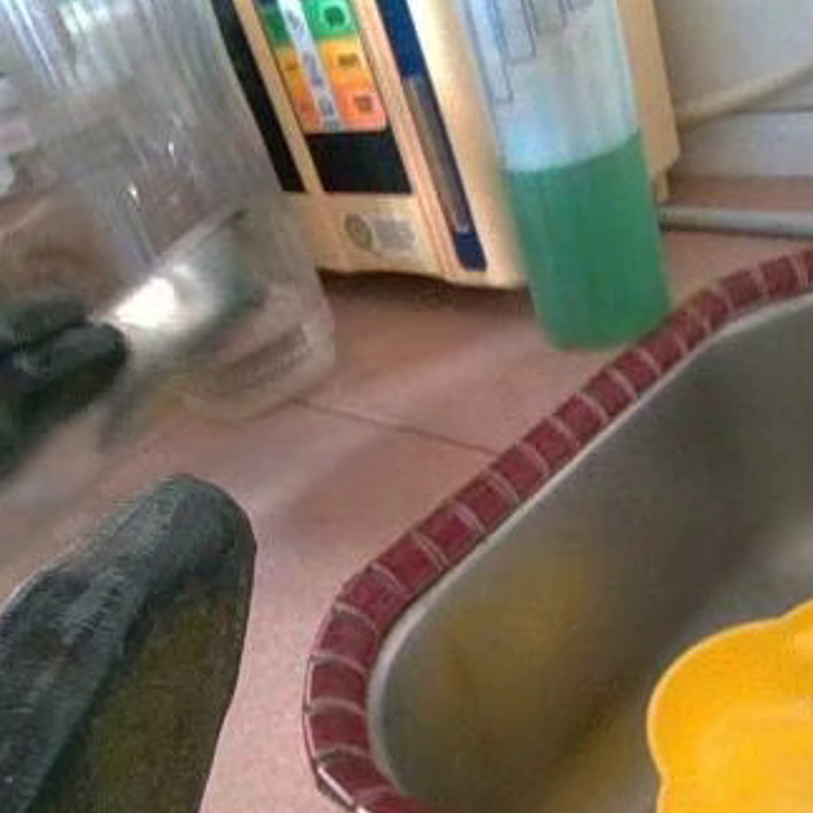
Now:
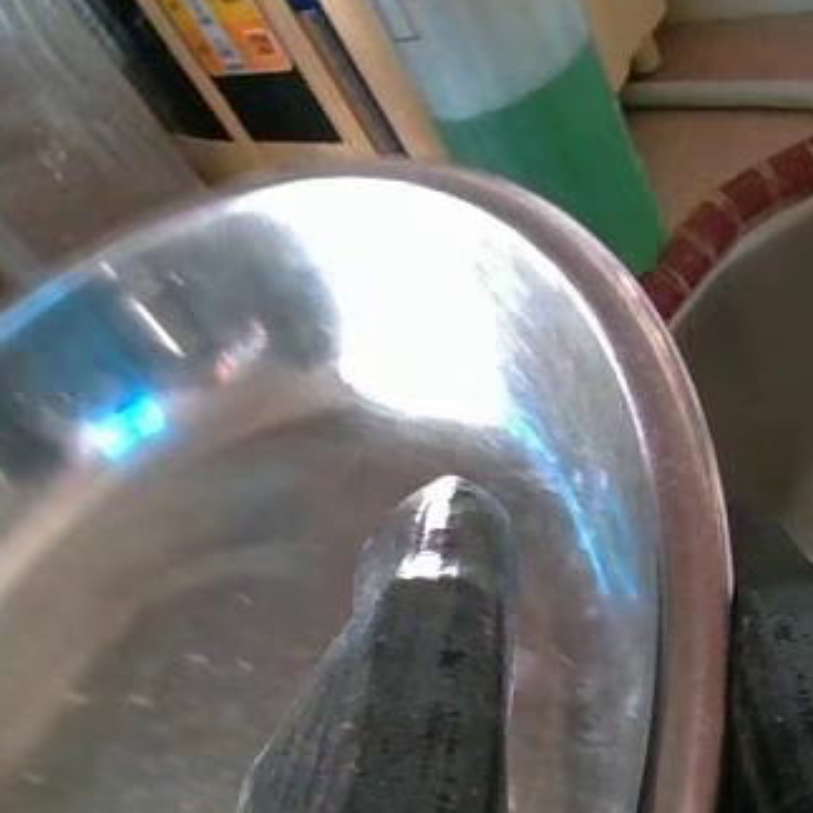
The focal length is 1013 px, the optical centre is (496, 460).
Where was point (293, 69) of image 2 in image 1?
[386, 127]
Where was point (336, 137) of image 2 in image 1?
[407, 188]
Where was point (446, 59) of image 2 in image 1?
[530, 119]
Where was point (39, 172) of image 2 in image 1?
[161, 162]
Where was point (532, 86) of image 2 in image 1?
[592, 153]
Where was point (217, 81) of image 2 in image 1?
[308, 137]
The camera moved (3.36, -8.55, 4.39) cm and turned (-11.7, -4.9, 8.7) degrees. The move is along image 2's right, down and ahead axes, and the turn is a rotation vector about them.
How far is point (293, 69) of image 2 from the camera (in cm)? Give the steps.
Same point in image 1: (386, 127)
Lens distortion: small
Without the rotation = (386, 127) rotated by (11.7, 4.9, -8.7) degrees = (397, -101)
Shift in y = -101 - 69 = -170 px
Pixels from centre = -101 - 460 = -561 px
Depth = (focal length * move down - pixels from centre * move ahead) / shift = (1013 * (-8.55) - (-561) * 4.39) / (-170) = (-8661.15 - (-2462.79)) / (-170) = -6198.36 / (-170) = 36.5 cm
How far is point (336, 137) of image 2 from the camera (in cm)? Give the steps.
Same point in image 1: (407, 188)
Lens distortion: small
Without the rotation = (407, 188) rotated by (11.7, 4.9, -8.7) degrees = (431, -35)
Shift in y = -35 - 137 = -172 px
Pixels from centre = -35 - 460 = -495 px
Depth = (focal length * move down - pixels from centre * move ahead) / shift = (1013 * (-8.55) - (-495) * 4.39) / (-172) = (-8661.15 - (-2173.05)) / (-172) = -6488.1 / (-172) = 37.7 cm
